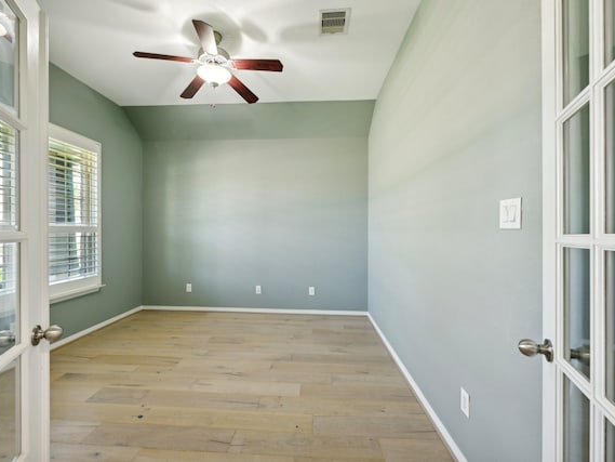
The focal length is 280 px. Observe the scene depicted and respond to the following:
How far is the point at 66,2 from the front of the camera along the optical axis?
76.4 inches

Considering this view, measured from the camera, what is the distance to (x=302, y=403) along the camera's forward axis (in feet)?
6.36

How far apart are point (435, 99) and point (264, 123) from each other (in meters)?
2.60

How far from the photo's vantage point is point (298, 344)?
2938 mm

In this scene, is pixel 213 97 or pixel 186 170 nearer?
pixel 213 97

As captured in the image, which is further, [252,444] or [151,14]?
[151,14]

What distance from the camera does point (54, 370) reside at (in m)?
2.29

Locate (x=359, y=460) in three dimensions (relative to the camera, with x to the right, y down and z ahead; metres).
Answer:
(0.27, 1.21, 1.49)

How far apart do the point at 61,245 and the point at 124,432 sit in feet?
7.24

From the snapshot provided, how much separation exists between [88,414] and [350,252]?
10.5 feet

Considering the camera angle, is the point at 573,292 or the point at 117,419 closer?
the point at 573,292

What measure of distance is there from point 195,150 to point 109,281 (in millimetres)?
2123

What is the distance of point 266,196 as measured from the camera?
13.3 feet

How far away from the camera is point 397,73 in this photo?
2.58 m

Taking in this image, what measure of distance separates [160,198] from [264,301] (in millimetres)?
2192

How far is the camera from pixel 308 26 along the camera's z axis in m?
2.23

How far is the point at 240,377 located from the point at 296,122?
3127 millimetres

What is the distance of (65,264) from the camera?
287cm

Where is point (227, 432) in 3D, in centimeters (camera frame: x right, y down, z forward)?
(-48, 120, 165)

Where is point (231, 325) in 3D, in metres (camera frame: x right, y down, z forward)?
(-0.97, 1.19, 3.51)

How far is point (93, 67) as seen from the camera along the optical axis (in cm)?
274

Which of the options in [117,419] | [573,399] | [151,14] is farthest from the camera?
[151,14]

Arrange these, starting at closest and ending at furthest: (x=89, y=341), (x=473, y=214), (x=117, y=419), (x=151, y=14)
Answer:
(x=473, y=214) → (x=117, y=419) → (x=151, y=14) → (x=89, y=341)
